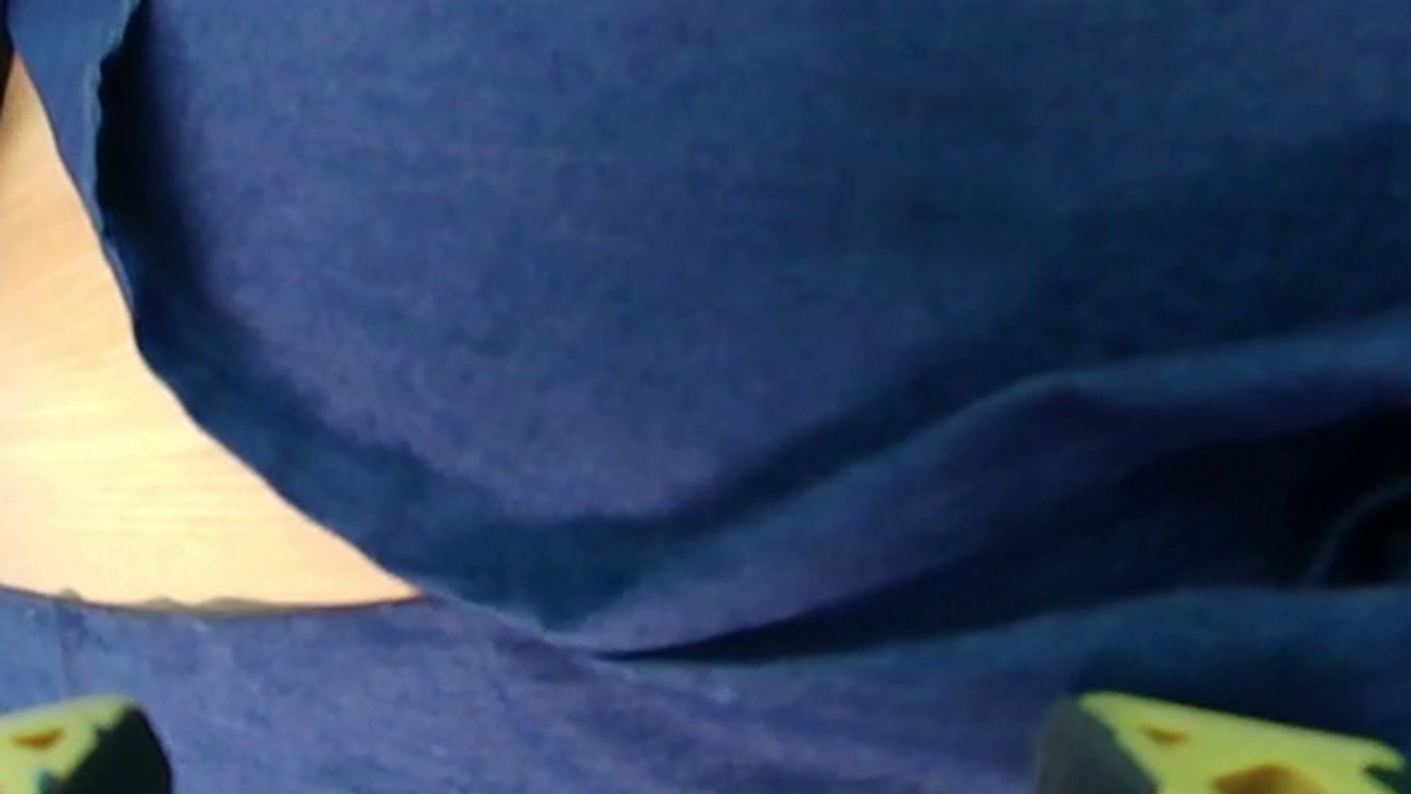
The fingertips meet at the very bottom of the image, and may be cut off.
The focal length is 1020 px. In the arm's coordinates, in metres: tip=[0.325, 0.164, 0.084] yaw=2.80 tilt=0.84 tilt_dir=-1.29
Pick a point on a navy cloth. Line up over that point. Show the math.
Navy cloth: at (828, 156)
Going straight down, the gripper lands at: (845, 660)
Offset right in the picture ≈ -0.003 m
Offset up in the picture ≈ 0.081 m
Picture right, in the arm's axes = (cos(yaw), sin(yaw)) = (cos(2.80), sin(2.80)) = (-0.942, 0.335)
Picture up, in the arm's axes = (-sin(yaw), cos(yaw)) = (-0.335, -0.942)
Move = offset right * picture right + offset up * picture up = -0.003 * (-0.942, 0.335) + 0.081 * (-0.335, -0.942) = (-0.024, -0.077) m
Goal = tip + move = (0.325, 0.164) + (-0.024, -0.077) = (0.301, 0.087) m
Length of the move = sqrt((-0.024)^2 + (-0.077)^2) = 0.081 m
Lined up before moving (within 0.02 m)? 0.081 >= 0.02, so no
